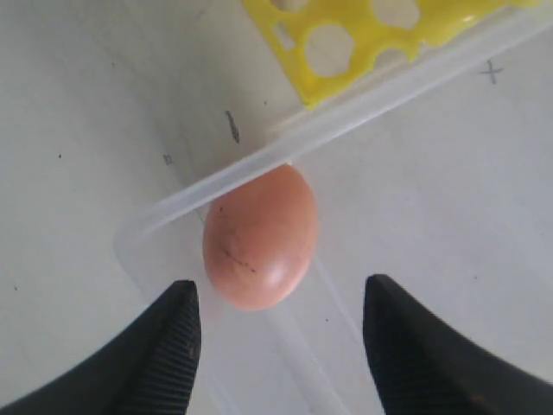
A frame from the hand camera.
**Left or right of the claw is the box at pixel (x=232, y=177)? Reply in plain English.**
Left, no doubt.

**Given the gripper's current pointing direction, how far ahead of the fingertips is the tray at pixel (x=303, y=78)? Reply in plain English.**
Around 0.040 m to go.

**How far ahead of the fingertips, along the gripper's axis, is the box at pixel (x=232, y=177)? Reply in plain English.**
Looks like 0.072 m.

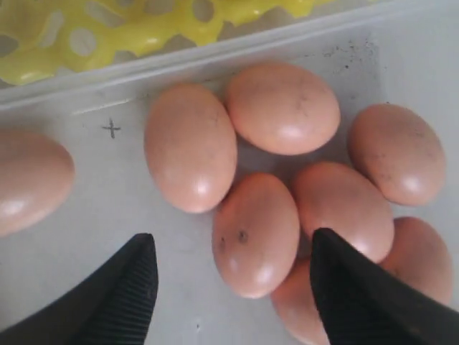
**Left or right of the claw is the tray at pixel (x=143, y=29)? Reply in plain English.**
Left, no doubt.

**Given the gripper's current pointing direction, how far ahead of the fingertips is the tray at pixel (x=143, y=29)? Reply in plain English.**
Around 0.058 m to go.

